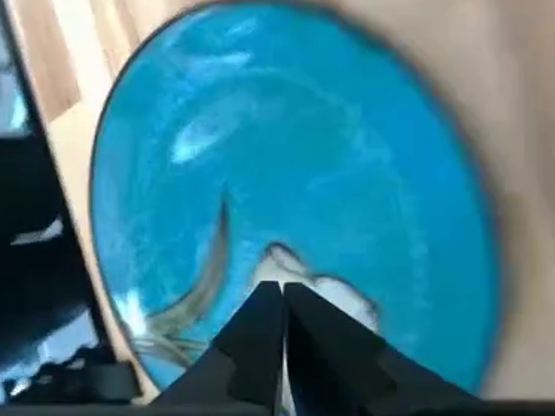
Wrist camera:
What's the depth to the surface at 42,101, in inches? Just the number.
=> 12.9
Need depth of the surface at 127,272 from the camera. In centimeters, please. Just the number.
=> 29.7
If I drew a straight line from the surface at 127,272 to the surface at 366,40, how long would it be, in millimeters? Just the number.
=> 199
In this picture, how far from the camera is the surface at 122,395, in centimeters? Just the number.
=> 32.6
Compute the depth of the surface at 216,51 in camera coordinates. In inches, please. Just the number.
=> 8.8
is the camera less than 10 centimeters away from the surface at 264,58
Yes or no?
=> no
